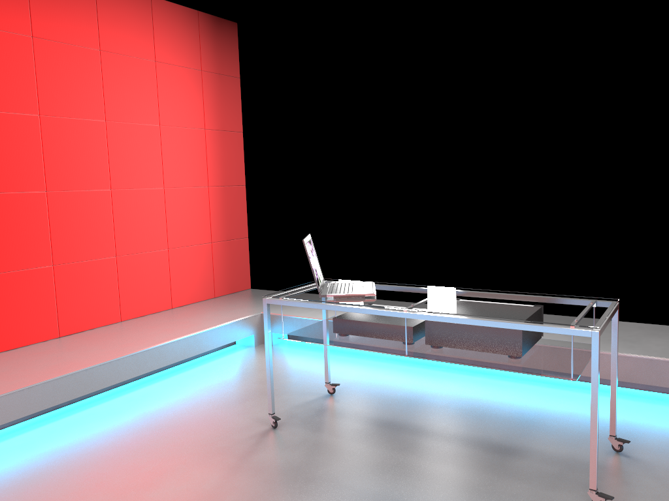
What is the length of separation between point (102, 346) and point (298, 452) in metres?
1.71

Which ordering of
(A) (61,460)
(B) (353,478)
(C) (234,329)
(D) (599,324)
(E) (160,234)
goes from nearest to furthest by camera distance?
1. (D) (599,324)
2. (B) (353,478)
3. (A) (61,460)
4. (C) (234,329)
5. (E) (160,234)

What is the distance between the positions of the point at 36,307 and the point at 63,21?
194cm

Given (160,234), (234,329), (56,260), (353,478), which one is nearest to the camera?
(353,478)

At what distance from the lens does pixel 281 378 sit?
3726mm

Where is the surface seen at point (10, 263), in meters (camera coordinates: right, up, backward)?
(-2.06, -0.08, -3.68)

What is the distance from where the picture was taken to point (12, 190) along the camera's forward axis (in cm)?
367

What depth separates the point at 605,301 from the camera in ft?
8.18

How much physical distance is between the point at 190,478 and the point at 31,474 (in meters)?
0.73

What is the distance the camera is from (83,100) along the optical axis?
4.07m

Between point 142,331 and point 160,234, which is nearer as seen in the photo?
point 142,331

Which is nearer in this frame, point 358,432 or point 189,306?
point 358,432

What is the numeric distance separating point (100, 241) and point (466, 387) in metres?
2.75

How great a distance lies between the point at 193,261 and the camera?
4.99 m

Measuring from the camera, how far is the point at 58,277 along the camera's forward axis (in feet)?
13.0

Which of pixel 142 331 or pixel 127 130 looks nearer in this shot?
pixel 142 331

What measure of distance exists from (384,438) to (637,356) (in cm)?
147

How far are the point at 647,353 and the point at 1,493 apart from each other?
323 cm

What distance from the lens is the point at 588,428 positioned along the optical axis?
9.28 feet

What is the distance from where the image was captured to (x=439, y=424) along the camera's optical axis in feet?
9.65

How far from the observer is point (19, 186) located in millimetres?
3714

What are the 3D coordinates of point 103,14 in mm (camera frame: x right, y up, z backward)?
(-1667, 1710, -4182)

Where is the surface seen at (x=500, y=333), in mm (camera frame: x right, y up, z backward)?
(694, -348, -2419)
